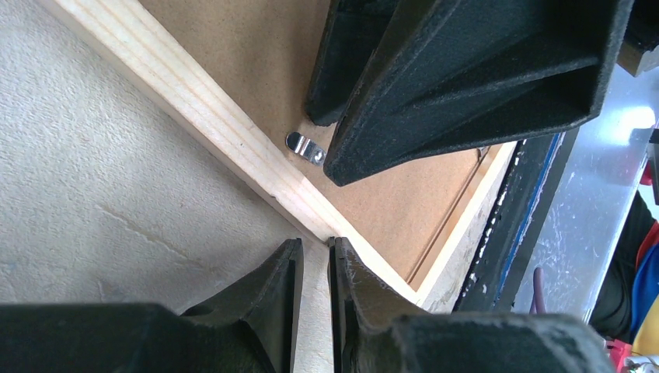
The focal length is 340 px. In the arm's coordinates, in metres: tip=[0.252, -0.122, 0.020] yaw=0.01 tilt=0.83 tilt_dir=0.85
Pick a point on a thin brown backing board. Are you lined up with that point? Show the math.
Thin brown backing board: pixel (250, 39)
Spot straight below the gripper: (317, 246)
Offset right in the image: about -0.025 m
Offset up in the image: about 0.082 m
Image right, in the arm's axes = (cos(yaw), sin(yaw)) = (cos(0.01), sin(0.01)) = (1.000, 0.010)
Image up, in the arm's axes = (-sin(yaw), cos(yaw)) = (-0.010, 1.000)
Move = offset right * image right + offset up * image up = -0.025 * (1.000, 0.010) + 0.082 * (-0.010, 1.000) = (-0.026, 0.082) m
Goal = tip + move = (0.252, -0.122) + (-0.026, 0.082) = (0.226, -0.040) m
Distance to move = sqrt((-0.026)^2 + 0.082^2) = 0.086 m
Lined up (within 0.02 m)? 0.086 >= 0.02, so no
